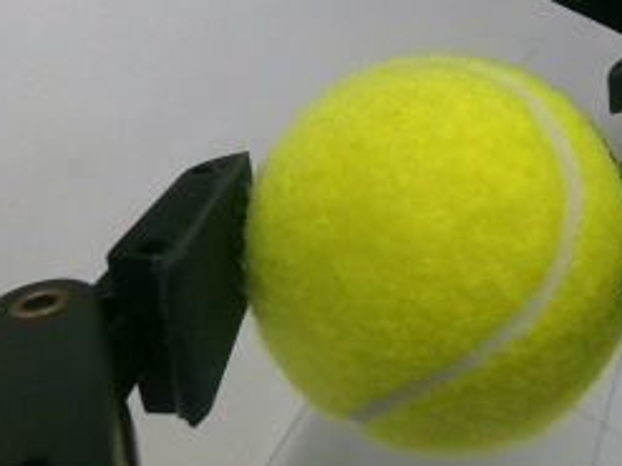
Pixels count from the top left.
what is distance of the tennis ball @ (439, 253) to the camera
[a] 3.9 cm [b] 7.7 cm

b

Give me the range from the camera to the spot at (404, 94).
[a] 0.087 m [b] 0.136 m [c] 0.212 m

a

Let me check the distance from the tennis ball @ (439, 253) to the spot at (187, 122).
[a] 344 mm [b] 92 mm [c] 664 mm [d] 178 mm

d

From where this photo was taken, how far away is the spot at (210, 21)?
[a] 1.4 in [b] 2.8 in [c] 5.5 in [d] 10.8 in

d

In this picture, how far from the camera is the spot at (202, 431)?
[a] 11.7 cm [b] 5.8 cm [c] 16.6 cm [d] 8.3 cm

c

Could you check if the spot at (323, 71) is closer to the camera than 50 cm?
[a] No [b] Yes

b

